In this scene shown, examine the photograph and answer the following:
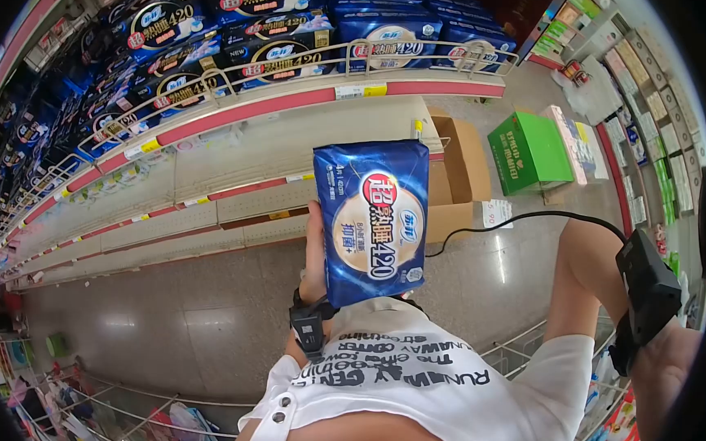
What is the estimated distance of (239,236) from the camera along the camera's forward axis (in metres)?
1.187

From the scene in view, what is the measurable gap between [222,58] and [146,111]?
0.153 metres

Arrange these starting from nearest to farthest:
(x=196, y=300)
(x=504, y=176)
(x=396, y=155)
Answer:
1. (x=396, y=155)
2. (x=196, y=300)
3. (x=504, y=176)

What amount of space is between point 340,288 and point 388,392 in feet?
0.406

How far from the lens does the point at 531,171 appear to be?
1325 millimetres

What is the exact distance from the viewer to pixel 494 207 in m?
1.571

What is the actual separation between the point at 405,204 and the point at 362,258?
59mm

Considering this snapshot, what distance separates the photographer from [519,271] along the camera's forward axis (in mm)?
1606

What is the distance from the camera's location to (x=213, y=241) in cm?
114.8

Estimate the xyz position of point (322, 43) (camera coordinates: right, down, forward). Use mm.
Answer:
(-34, -223, 255)

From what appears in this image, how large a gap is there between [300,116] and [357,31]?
0.420 m

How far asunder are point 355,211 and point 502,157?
1799 mm

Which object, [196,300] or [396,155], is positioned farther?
[196,300]

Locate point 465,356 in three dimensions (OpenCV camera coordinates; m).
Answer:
(0.139, 0.163, 0.248)

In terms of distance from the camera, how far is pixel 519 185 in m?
1.467

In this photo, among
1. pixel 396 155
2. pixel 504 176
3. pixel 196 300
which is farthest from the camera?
pixel 504 176

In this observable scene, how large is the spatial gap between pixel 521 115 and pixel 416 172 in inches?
66.61

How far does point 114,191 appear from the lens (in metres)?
0.519

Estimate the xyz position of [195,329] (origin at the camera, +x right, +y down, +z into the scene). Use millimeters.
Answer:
(-964, 680, 1214)

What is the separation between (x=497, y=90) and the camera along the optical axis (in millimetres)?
368

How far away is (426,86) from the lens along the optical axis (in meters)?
0.351
